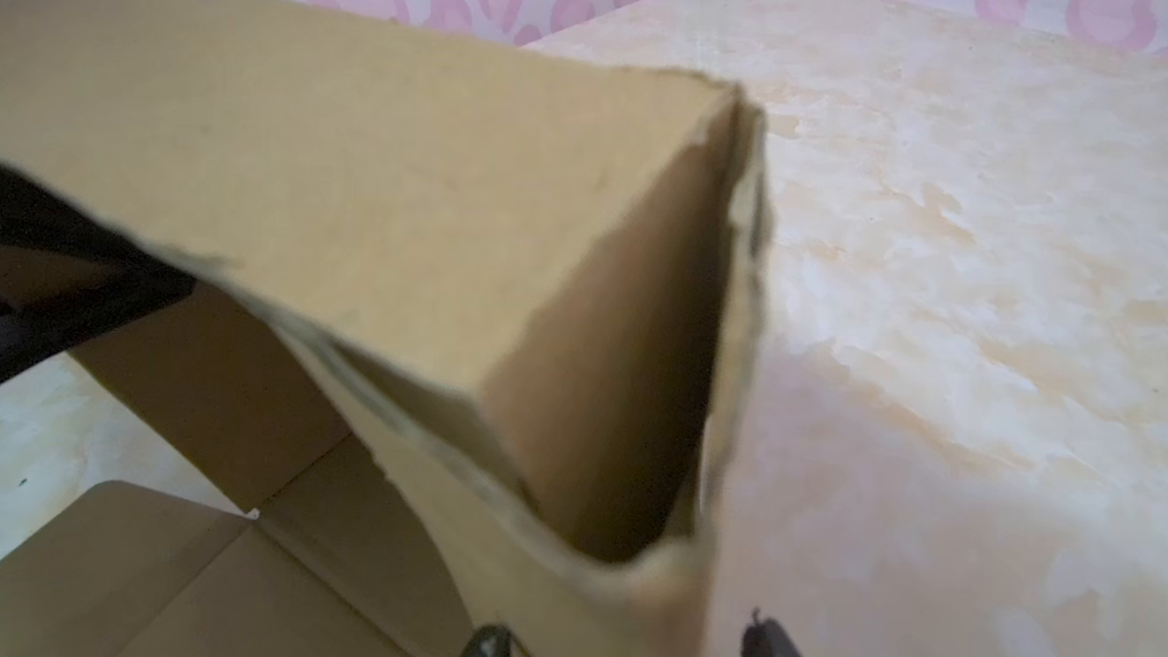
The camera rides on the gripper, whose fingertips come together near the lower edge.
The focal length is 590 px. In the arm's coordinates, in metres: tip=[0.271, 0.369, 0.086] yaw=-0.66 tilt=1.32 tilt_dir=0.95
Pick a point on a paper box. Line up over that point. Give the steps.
Paper box: pixel (332, 172)
Going straight down, the gripper lands at: (626, 655)
Offset right in the image ≈ -0.025 m
Offset up in the image ≈ 0.022 m
Image right, in the arm's axes = (cos(yaw), sin(yaw)) = (cos(-0.66), sin(-0.66)) = (0.790, -0.613)
Image up, in the arm's axes = (-sin(yaw), cos(yaw)) = (0.613, 0.790)
Move = offset right · image right + offset up · image up = -0.025 · (0.790, -0.613) + 0.022 · (0.613, 0.790) = (-0.006, 0.033) m
Target = tip + move = (0.271, 0.369) + (-0.006, 0.033) = (0.265, 0.402) m
Distance to move = √((-0.006)² + 0.033²) = 0.034 m
Lined up to begin with (within 0.02 m)? 0.034 ≥ 0.02, so no
